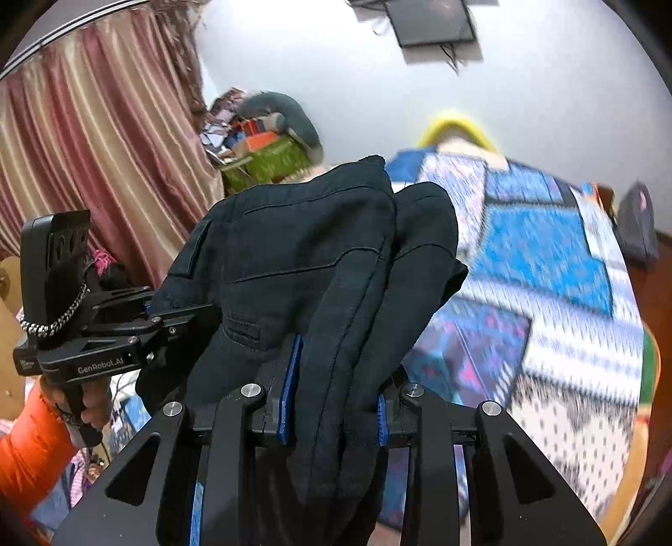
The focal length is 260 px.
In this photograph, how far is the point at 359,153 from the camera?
1.57 meters

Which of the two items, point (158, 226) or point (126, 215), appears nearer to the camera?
point (126, 215)

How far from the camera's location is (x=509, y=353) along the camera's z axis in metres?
0.25

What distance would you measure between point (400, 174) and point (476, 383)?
56.3cm

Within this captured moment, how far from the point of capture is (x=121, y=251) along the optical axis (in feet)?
3.92

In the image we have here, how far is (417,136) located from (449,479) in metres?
1.61

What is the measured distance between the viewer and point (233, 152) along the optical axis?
1497 mm

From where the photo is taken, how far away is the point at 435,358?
0.28 meters

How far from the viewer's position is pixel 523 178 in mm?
468

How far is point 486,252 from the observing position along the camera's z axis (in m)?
0.35

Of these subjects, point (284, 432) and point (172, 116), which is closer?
point (284, 432)

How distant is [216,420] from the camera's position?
2.37 inches

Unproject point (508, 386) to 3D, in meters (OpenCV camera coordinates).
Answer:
(0.203, 0.121, 0.221)

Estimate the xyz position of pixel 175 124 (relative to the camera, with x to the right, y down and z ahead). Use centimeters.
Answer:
(-105.9, -106.7, 132.5)

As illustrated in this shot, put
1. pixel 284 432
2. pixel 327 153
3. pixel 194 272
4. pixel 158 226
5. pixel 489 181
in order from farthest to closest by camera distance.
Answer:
pixel 327 153, pixel 158 226, pixel 489 181, pixel 194 272, pixel 284 432

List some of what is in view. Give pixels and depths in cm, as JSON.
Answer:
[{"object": "patchwork bedspread", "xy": [546, 260], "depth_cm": 29.0}]

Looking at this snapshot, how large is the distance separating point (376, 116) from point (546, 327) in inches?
59.07

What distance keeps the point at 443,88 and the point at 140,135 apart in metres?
1.86
